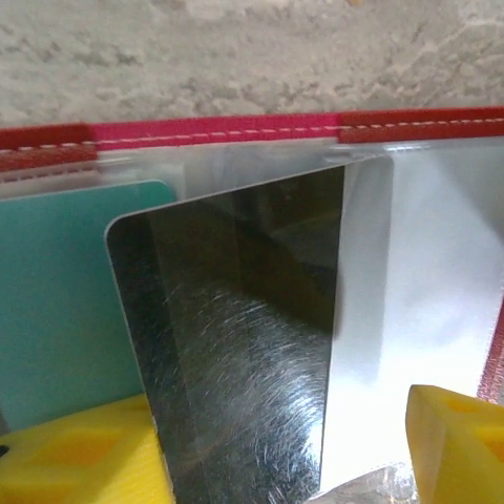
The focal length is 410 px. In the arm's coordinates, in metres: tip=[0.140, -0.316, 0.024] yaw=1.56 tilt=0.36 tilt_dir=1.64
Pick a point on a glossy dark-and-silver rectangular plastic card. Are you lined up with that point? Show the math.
Glossy dark-and-silver rectangular plastic card: pixel (236, 336)
Spot straight below the gripper: (299, 407)
Error right in the picture ≈ -0.013 m
Error up in the picture ≈ 0.026 m
Picture right, in the arm's axes = (cos(yaw), sin(yaw)) = (cos(1.56), sin(1.56)) = (0.011, 1.000)
Picture up, in the arm's axes = (-sin(yaw), cos(yaw)) = (-1.000, 0.011)
Move = error right · picture right + error up · picture up = -0.013 · (0.011, 1.000) + 0.026 · (-1.000, 0.011) = (-0.026, -0.013) m
Goal = tip + move = (0.140, -0.316) + (-0.026, -0.013) = (0.114, -0.329) m
Distance to move = √((-0.026)² + (-0.013)²) = 0.029 m
Lined up (within 0.02 m)? 0.029 ≥ 0.02, so no
